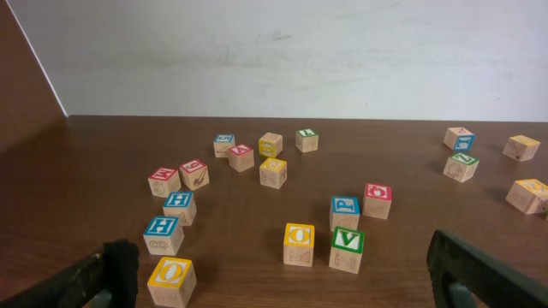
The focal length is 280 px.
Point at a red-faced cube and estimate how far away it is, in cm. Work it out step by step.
Location: (194, 174)
Endpoints: (182, 179), (207, 169)
Size in the image = sqrt((207 - 182)**2 + (179 - 169)**2) = 27 px
Real size ~ 3.8 cm
Distance = focal length * real size / size in the image = 280 * 3.8 / 27 = 39.4 cm
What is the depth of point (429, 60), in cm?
54.2
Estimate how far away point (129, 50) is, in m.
0.58
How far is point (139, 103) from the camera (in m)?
0.64
